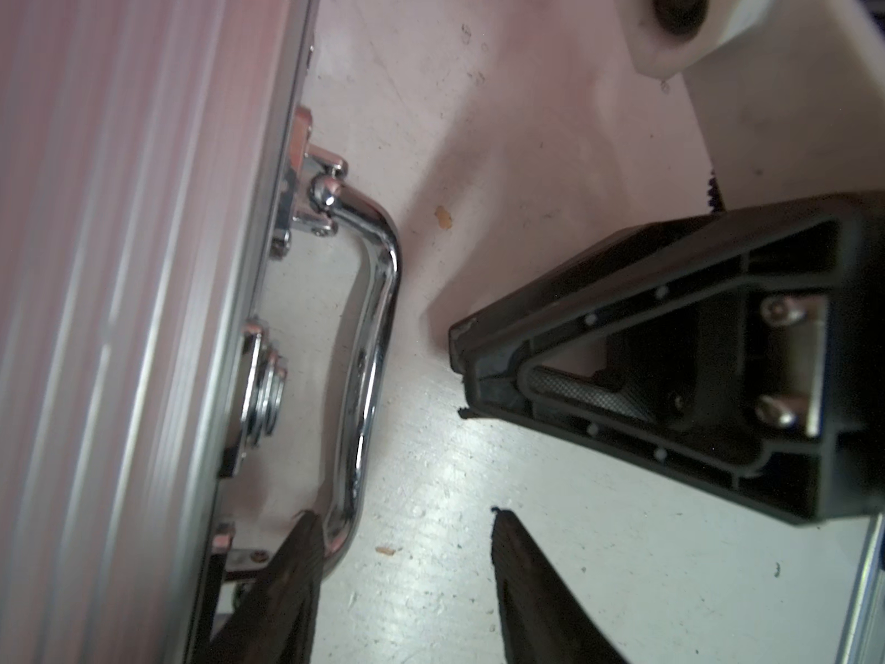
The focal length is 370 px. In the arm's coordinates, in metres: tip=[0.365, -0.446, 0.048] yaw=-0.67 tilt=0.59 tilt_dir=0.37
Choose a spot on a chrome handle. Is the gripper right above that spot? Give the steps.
Chrome handle: at (339, 199)
Where the gripper would land: (371, 490)
Error right in the picture ≈ -0.012 m
Error up in the picture ≈ 0.088 m
Picture right, in the arm's axes = (cos(yaw), sin(yaw)) = (cos(-0.67), sin(-0.67)) = (0.784, -0.621)
Picture up, in the arm's axes = (-sin(yaw), cos(yaw)) = (0.621, 0.784)
Move = error right × picture right + error up × picture up = -0.012 × (0.784, -0.621) + 0.088 × (0.621, 0.784) = (0.045, 0.076) m
New position = tip + move = (0.365, -0.446) + (0.045, 0.076) = (0.410, -0.370) m
Length of the move = √(0.045² + 0.076²) = 0.088 m
Lined up (within 0.02 m)? 0.088 ≥ 0.02, so no
